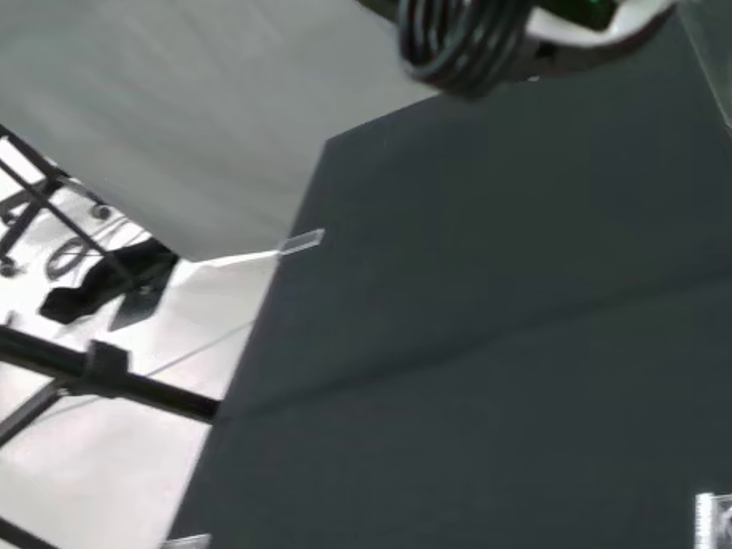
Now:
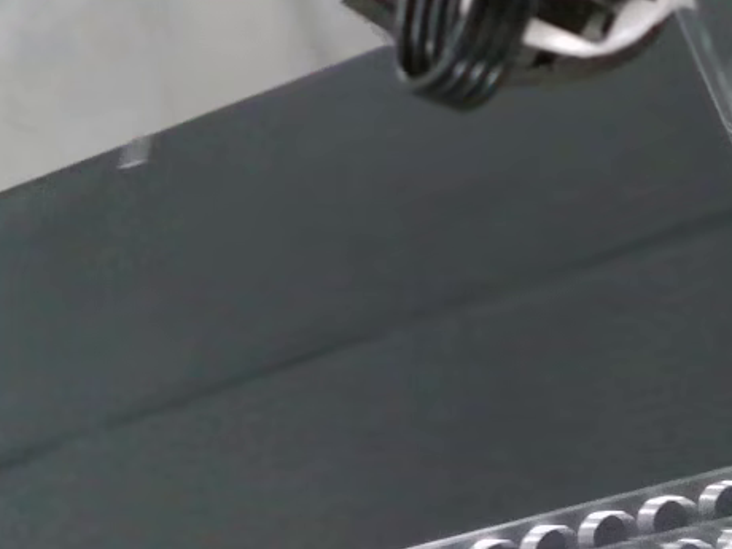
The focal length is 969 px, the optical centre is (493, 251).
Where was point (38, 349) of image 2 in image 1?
[465, 249]
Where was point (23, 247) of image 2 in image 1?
[436, 156]
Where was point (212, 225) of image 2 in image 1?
[630, 132]
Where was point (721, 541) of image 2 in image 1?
out of view
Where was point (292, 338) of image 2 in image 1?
out of view
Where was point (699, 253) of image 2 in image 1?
out of view
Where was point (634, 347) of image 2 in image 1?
out of view
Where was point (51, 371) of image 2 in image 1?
[481, 270]
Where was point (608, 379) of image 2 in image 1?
out of view
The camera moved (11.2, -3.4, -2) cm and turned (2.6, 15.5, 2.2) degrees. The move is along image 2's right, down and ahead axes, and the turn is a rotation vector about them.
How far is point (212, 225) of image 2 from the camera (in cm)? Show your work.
Match in image 1: (630, 132)
Lens distortion: small
Corrected for the turn = (630, 132) rotated by (-2.6, -15.5, -2.2) degrees = (362, 177)
Disparity in x = 362 - 212 = 150 px
Pixels from centre = 362 - 493 = -131 px
Depth = (focal length × move right - pixels from centre × move ahead) / disparity = (969 × 11.2 - (-131) × (-2)) / 150 = (10852.8 - 262) / 150 = 10590.8 / 150 = 70.6 cm
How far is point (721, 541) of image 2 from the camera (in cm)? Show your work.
Match in image 1: out of view, so can't triangulate
Depth ≈ 36.5 cm
